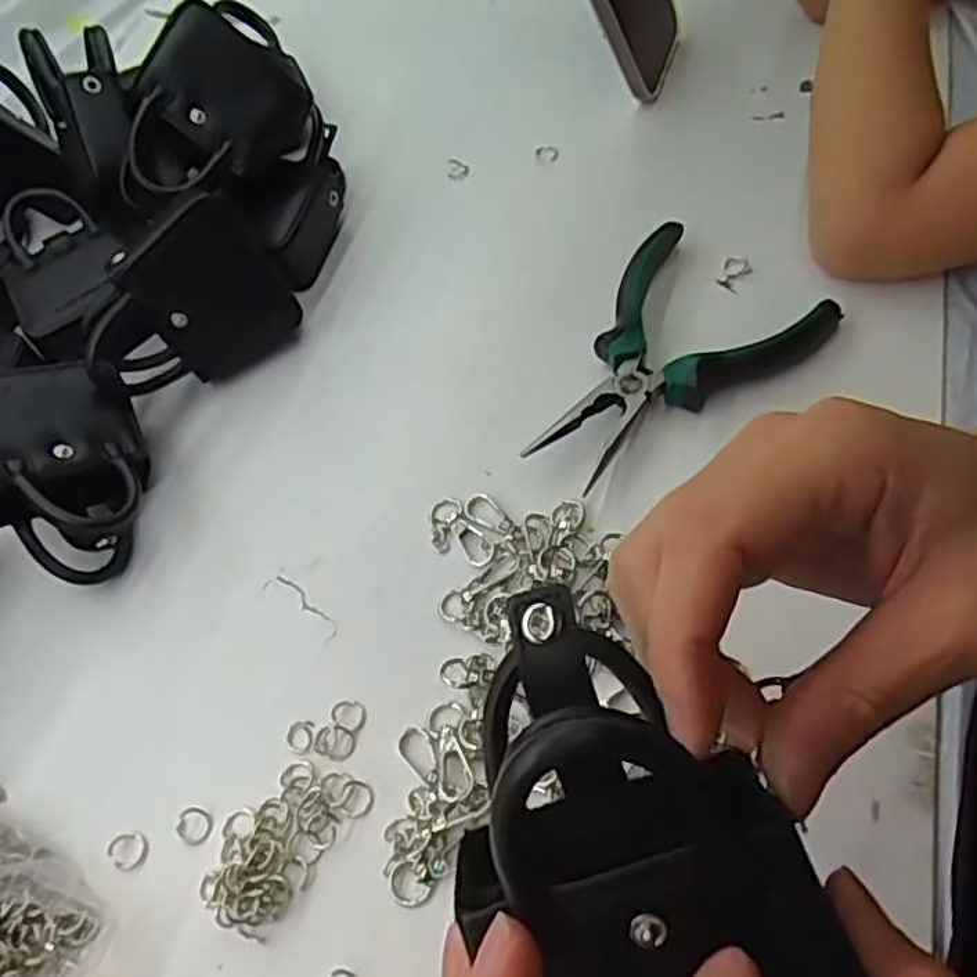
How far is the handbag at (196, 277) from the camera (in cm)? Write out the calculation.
Opposite edges: (162, 218), (276, 352)
Real size parallel to the image plane ~ 8.7 cm
Size in pixels = sqrt((276 - 162)**2 + (352 - 218)**2) = 176 px
Focal length ~ 800 px
Distance = focal length * real size / size in pixels = 800 * 8.7 / 176 = 39.5 cm
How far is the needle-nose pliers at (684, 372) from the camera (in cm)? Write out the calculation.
Opposite edges: (670, 220), (541, 450)
Real size parallel to the image plane ~ 12.3 cm
Size in pixels = sqrt((670 - 541)**2 + (450 - 220)**2) = 264 px
Distance = focal length * real size / size in pixels = 800 * 12.3 / 264 = 37.3 cm
